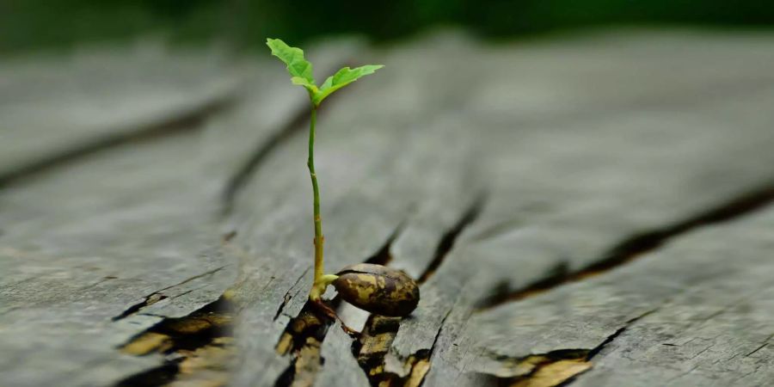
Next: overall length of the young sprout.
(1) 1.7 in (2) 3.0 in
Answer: 2
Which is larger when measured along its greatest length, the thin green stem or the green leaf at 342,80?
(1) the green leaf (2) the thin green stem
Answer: 2
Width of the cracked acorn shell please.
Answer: 0.5 in
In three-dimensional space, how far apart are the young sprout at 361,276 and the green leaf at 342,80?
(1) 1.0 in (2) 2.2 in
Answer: 2
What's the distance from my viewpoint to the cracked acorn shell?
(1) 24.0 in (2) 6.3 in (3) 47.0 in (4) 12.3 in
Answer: 4
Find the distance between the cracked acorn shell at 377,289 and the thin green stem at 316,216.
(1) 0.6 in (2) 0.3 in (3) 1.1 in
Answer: 3
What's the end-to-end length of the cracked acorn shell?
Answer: 0.9 in
